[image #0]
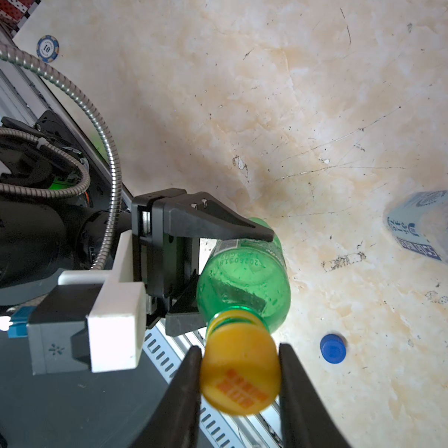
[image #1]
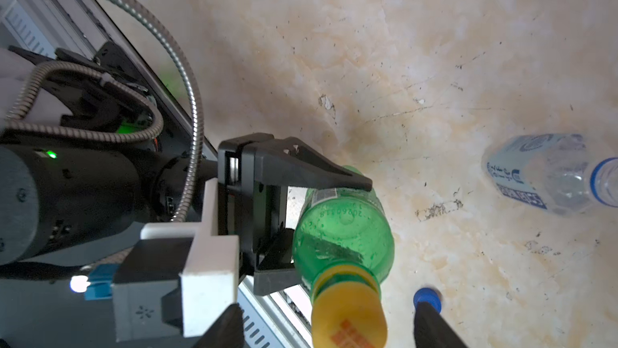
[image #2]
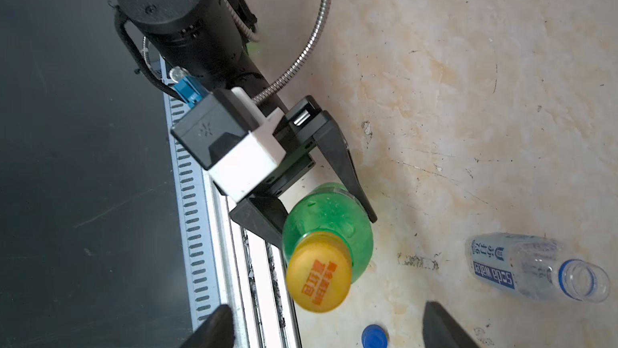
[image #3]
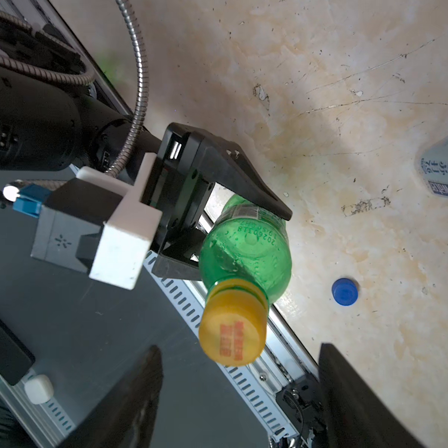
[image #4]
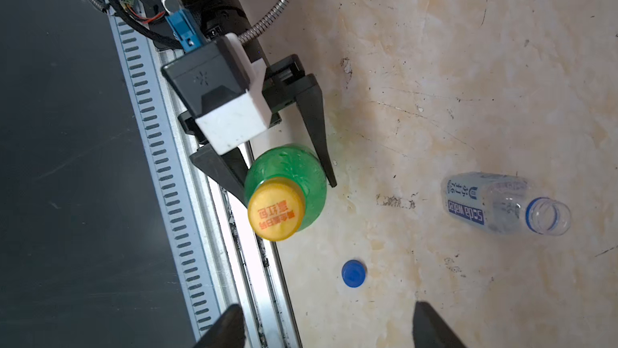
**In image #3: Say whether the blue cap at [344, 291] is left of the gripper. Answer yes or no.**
no

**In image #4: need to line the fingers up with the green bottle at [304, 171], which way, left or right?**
left

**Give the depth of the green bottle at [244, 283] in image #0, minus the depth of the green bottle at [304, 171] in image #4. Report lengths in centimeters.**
-5.9 centimetres

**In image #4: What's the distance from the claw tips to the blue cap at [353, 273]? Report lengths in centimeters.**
28.9 centimetres

